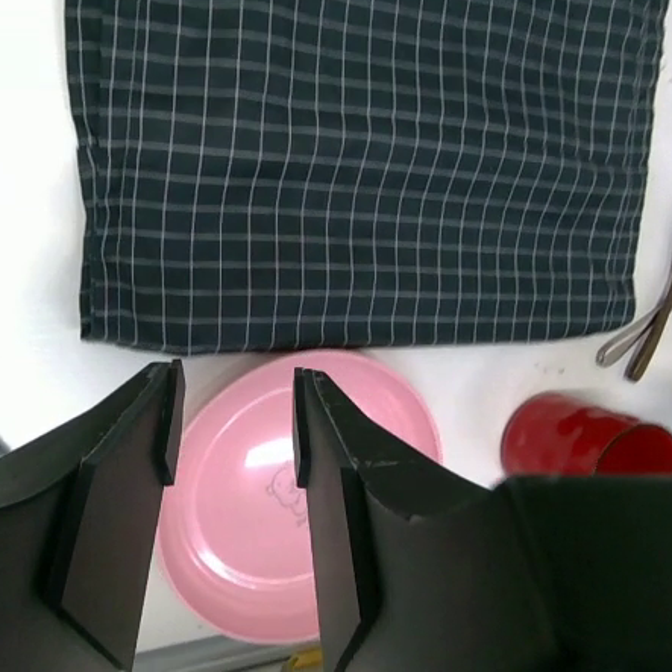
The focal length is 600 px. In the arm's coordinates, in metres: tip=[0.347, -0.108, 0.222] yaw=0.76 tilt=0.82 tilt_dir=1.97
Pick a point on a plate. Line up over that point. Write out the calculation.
Plate: at (235, 537)
Going straight down, the gripper lands at: (124, 299)
Error right in the picture ~ 0.069 m
Error up in the picture ~ -0.160 m
Picture right, in the arm's axes = (cos(yaw), sin(yaw)) = (cos(0.76), sin(0.76)) = (0.725, 0.689)
Picture up, in the arm's axes = (-sin(yaw), cos(yaw)) = (-0.689, 0.725)
Move = error right * picture right + error up * picture up = 0.069 * (0.725, 0.689) + (-0.160) * (-0.689, 0.725) = (0.160, -0.068) m
New position = tip + move = (0.347, -0.108) + (0.160, -0.068) = (0.507, -0.176) m
Distance to move = sqrt(0.160**2 + (-0.068)**2) = 0.174 m
Lined up already (within 0.02 m)? 0.174 >= 0.02, so no
